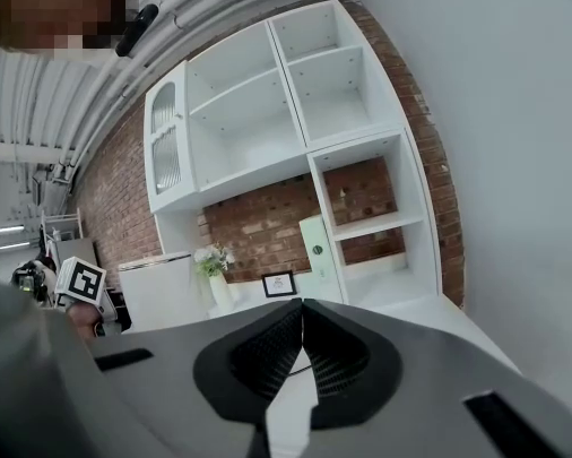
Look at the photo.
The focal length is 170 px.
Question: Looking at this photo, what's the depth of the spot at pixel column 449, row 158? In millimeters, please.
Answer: 539

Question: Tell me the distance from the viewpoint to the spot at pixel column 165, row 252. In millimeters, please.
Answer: 688

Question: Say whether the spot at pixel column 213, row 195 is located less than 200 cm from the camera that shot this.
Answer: Yes

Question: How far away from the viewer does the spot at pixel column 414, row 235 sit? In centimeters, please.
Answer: 47.6

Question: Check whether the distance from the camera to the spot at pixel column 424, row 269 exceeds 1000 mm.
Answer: No

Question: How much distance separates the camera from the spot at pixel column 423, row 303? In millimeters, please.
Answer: 389

